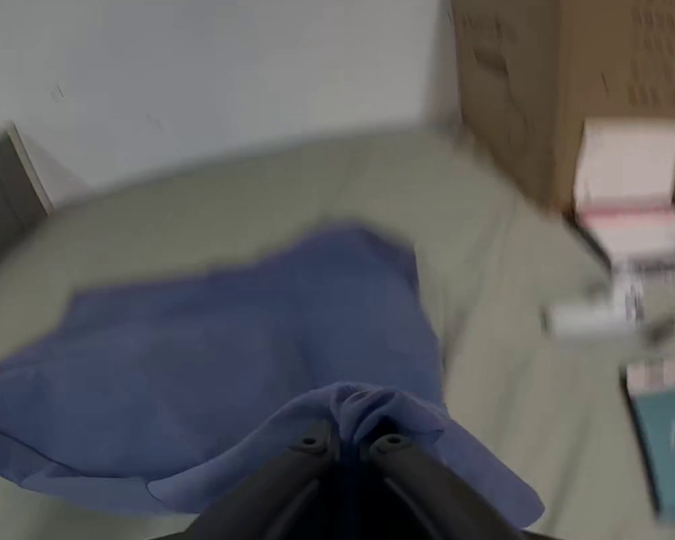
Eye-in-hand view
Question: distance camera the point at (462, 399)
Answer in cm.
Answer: About 30.2 centimetres from the camera.

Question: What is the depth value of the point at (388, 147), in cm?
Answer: Depth: 74.4 centimetres.

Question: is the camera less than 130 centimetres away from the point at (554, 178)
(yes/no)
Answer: Yes

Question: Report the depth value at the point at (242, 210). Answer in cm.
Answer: About 63.1 centimetres.

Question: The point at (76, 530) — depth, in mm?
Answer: Roughly 226 millimetres from the viewpoint.

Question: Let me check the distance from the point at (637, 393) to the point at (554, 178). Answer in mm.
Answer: About 390 millimetres, straight-line.

